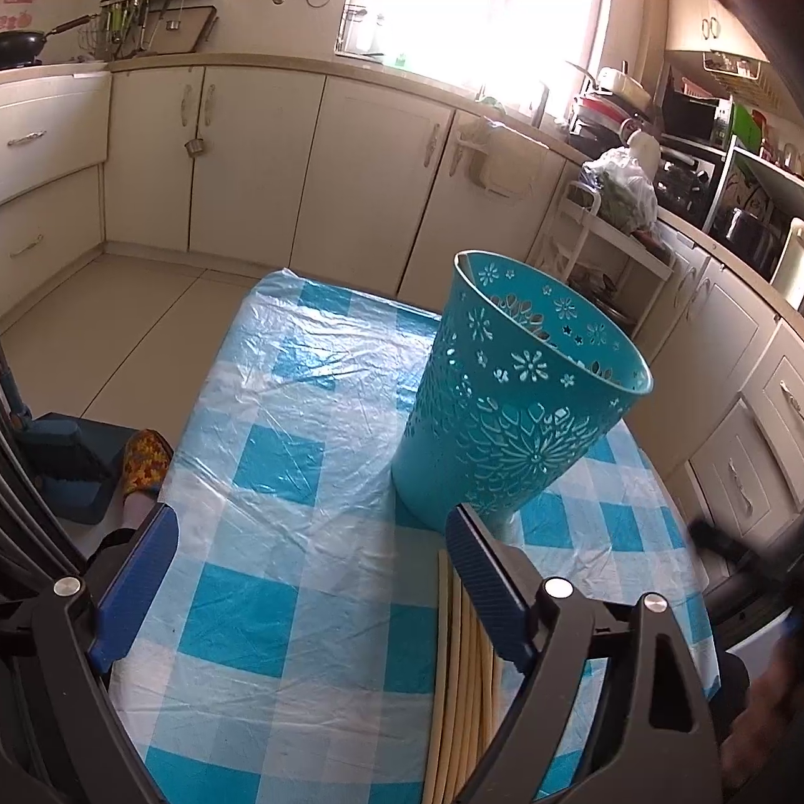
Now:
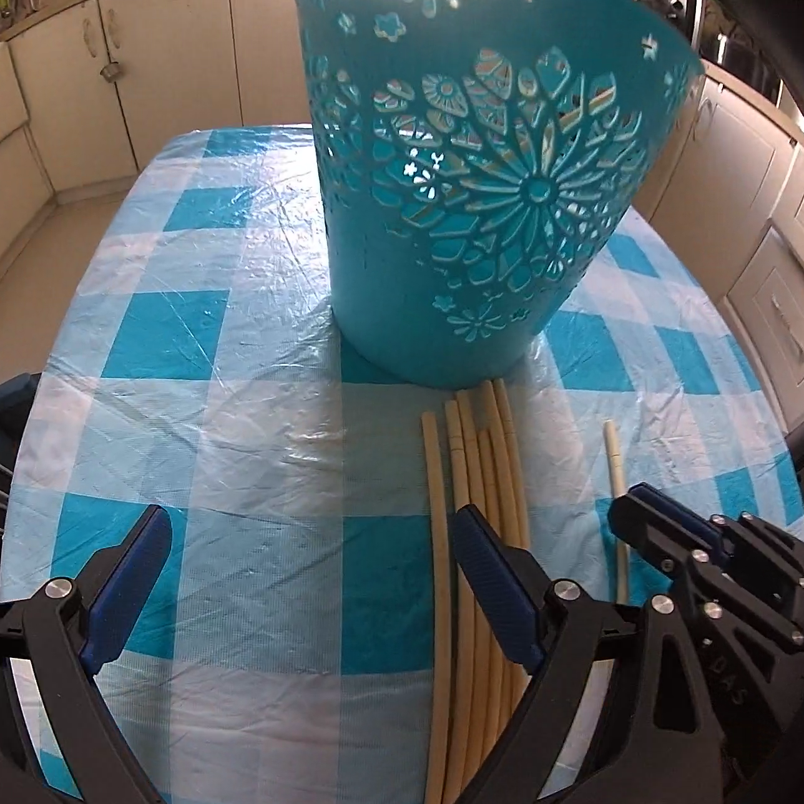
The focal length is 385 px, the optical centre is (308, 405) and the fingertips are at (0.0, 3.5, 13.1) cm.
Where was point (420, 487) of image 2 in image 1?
[434, 592]
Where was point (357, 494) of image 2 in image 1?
[399, 591]
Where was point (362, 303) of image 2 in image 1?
[421, 482]
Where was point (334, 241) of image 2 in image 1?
[414, 442]
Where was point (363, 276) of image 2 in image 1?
[429, 470]
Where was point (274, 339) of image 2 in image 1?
[355, 487]
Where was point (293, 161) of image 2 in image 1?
[368, 336]
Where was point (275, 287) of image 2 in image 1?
[356, 449]
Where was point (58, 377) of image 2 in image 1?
[194, 473]
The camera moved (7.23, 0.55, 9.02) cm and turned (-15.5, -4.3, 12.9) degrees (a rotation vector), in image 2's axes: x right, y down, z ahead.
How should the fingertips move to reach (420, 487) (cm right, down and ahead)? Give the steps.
In image 1: (434, 592)
Lens distortion: too large to triangulate
Depth ≈ 13.7 cm
Right of the camera ≈ 4.2 cm
Down from the camera ≈ 3.1 cm
Offset = (right, down, depth) − fingertips = (4.2, 3.1, 13.7) − (0.0, 3.5, 13.1) = (4.2, -0.4, 0.6) cm
Would closing now pinch that exact spot? maybe
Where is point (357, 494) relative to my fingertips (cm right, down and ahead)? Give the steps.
In image 1: (399, 591)
Lens distortion: too large to triangulate
Depth ≈ 13.6 cm
Right of the camera = (x − centre x) × depth ÷ focal length = (357 − 308) × 13.6 ÷ 385 = 1.7 cm
Down from the camera = (y − centre y) × depth ÷ focal length = (494 − 405) × 13.6 ÷ 385 = 3.1 cm
Offset = (right, down, depth) − fingertips = (1.7, 3.1, 13.6) − (0.0, 3.5, 13.1) = (1.7, -0.4, 0.5) cm
Would closing now pinch that exact spot? maybe
